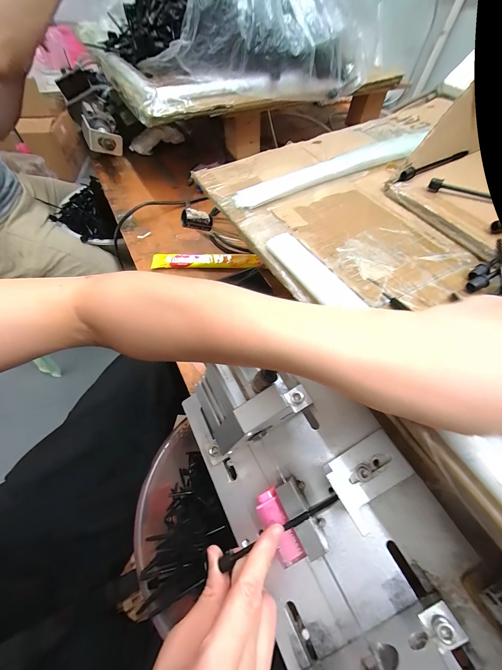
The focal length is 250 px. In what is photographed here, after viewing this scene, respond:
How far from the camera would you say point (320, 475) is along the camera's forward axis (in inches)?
8.61

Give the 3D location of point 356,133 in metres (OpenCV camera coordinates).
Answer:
(0.160, -0.306, 0.385)

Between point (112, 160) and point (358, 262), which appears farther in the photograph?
point (112, 160)

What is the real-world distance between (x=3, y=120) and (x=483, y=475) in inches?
51.02

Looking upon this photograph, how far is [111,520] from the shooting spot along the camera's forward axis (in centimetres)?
33.9

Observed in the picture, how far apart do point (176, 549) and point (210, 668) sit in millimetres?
279

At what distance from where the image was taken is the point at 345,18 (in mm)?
481

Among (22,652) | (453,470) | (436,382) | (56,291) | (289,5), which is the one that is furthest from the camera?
(289,5)

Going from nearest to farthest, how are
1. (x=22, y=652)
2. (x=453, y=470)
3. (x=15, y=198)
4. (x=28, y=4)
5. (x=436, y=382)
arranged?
1. (x=436, y=382)
2. (x=453, y=470)
3. (x=22, y=652)
4. (x=28, y=4)
5. (x=15, y=198)

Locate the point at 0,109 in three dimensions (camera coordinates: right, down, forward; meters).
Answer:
(-0.711, -0.640, 0.720)

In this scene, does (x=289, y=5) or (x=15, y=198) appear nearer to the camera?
(x=289, y=5)

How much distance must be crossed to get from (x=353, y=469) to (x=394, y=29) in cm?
139.2

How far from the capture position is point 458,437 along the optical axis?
134 mm

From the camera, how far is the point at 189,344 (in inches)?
5.92

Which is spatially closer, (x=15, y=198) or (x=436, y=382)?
(x=436, y=382)

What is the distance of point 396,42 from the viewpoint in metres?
0.90

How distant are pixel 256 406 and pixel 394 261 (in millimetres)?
175

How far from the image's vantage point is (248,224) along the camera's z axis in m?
0.27

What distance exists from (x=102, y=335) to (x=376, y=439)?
0.23 m

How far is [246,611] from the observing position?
0.14 m

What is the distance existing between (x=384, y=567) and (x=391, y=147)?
43.1 cm

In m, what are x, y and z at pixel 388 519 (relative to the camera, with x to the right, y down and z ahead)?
(0.106, 0.143, 0.197)

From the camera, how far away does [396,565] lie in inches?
7.32
